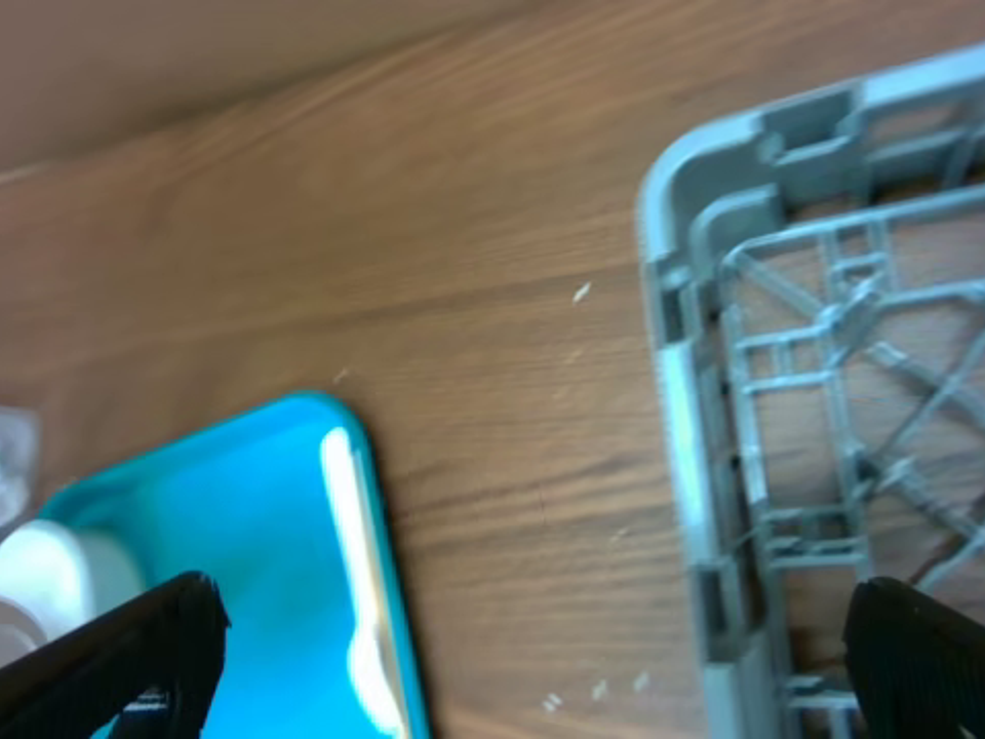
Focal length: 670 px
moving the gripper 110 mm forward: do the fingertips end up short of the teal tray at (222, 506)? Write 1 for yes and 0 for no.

1

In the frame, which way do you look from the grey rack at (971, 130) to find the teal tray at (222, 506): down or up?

Down

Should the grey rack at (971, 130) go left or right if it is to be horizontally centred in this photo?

Left

